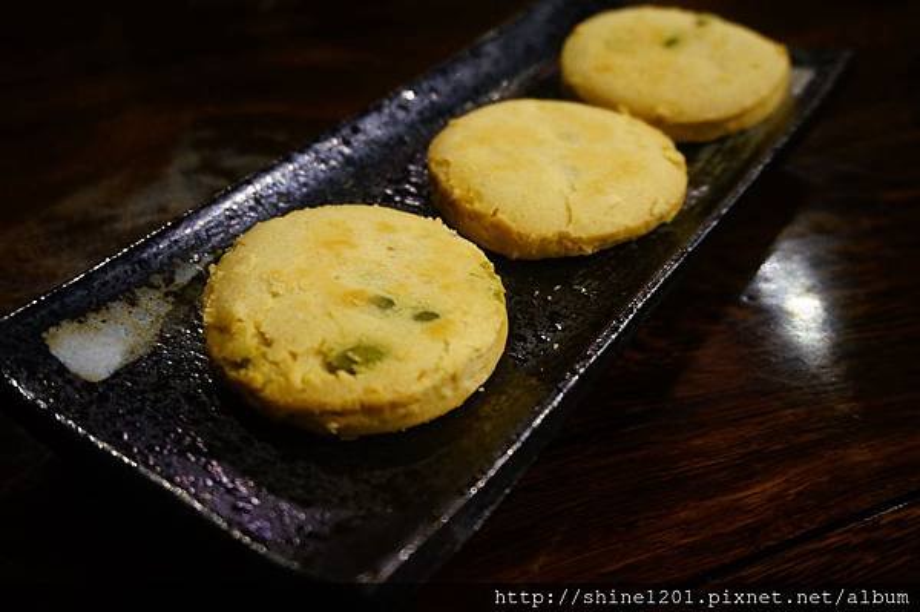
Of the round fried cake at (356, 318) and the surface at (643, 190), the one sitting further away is the surface at (643, 190).
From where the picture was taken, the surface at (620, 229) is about 30.3 cm away.
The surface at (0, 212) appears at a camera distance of 33.8 cm.
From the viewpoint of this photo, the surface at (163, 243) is 29.0 cm away.
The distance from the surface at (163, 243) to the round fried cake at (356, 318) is 4.9 cm.
